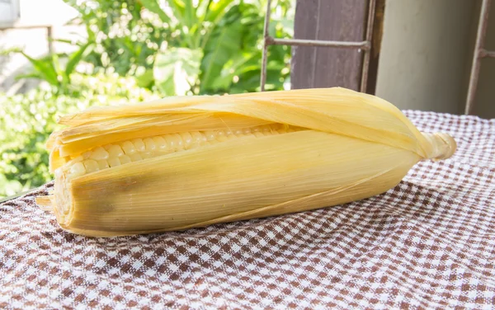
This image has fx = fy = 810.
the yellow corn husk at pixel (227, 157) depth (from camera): 44.5 cm.
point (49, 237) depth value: 43.5 cm.
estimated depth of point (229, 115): 45.4 cm.
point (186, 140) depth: 44.6 cm.
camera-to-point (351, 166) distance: 46.6 cm.
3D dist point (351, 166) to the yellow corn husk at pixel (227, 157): 7.4 cm.
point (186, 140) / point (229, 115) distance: 2.8 cm.
